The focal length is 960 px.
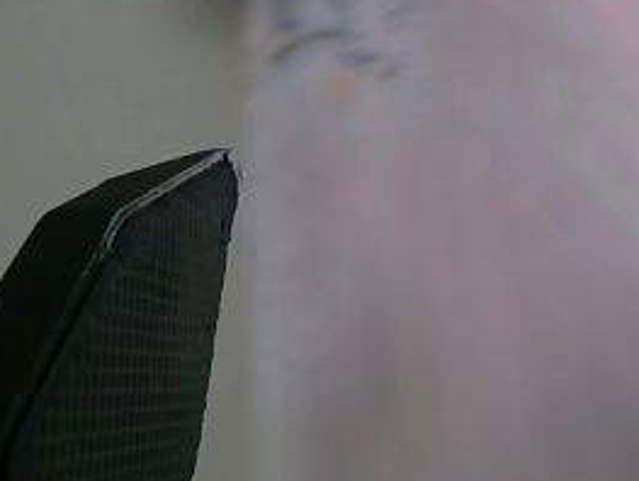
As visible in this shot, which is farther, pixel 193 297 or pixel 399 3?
pixel 399 3

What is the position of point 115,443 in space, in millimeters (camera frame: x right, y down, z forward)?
(-15, 15, 76)

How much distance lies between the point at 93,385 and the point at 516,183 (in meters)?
0.153

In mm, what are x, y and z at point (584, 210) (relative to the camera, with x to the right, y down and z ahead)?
(59, -6, 210)

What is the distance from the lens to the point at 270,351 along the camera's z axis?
0.584 feet

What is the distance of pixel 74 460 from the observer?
70 mm

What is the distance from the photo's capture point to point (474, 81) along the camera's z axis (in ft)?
0.742

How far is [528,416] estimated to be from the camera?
180 millimetres

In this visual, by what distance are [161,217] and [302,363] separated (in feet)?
0.315

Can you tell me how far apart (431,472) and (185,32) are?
108mm

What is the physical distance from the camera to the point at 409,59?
0.226 m

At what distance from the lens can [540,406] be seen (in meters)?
0.181

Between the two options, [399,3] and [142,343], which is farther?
[399,3]

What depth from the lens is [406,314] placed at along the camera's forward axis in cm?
18.7

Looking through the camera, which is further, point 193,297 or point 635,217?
point 635,217

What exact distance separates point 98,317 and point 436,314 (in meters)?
0.122

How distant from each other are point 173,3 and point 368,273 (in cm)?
7.9

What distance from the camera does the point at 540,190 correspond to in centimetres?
21.1

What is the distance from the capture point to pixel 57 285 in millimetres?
72

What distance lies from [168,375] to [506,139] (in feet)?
0.481

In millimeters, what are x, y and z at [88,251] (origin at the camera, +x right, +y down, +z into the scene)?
(-17, 1, 74)
